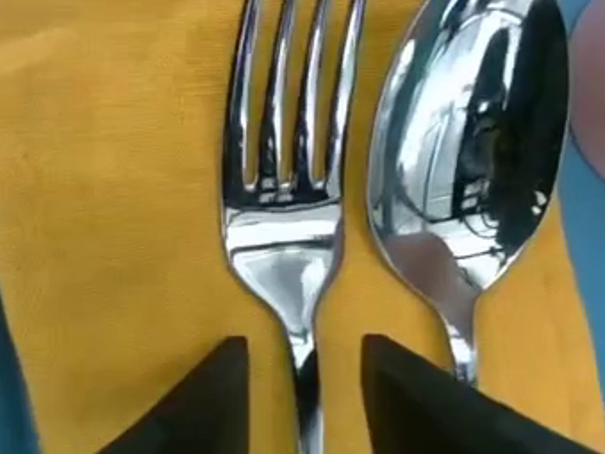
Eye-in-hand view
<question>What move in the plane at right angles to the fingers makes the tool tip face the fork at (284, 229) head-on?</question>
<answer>Left: 0.003 m, then up: 0.022 m</answer>
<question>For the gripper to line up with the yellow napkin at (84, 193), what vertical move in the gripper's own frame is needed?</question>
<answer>Up: 0.030 m</answer>
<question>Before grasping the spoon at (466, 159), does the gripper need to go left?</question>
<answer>No</answer>
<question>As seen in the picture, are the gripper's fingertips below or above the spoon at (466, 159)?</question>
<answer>Below</answer>
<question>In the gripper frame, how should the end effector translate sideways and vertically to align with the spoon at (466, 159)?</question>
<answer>Right: 0.034 m, then up: 0.033 m</answer>
